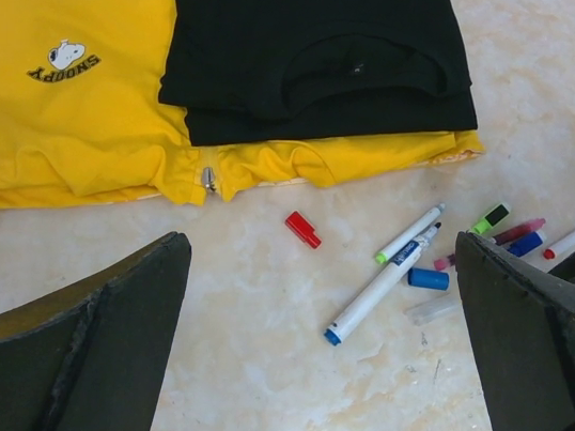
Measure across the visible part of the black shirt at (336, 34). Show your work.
Real size ≈ 26.2 cm
Edges: (171, 44), (457, 27)
Apparent size = √((457 - 171)² + (44 - 27)²) = 287 px
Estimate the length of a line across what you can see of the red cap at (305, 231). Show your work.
Real size ≈ 3.5 cm
Edges: (289, 215), (319, 245)
Apparent size = √((319 - 289)² + (245 - 215)²) = 42 px
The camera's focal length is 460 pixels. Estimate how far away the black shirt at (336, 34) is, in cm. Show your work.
Depth = focal length × real size / apparent size = 460 × 26.2 / 287 = 42.0 cm
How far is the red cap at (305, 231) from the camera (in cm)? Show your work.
Depth = focal length × real size / apparent size = 460 × 3.5 / 42 = 38.3 cm
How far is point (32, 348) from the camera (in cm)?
7.0
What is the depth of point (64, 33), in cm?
40.4
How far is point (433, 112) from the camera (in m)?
0.409
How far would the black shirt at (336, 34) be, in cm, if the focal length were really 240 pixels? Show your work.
Depth = focal length × real size / apparent size = 240 × 26.2 / 287 = 21.9 cm
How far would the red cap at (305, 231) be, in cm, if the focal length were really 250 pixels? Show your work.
Depth = focal length × real size / apparent size = 250 × 3.5 / 42 = 20.8 cm
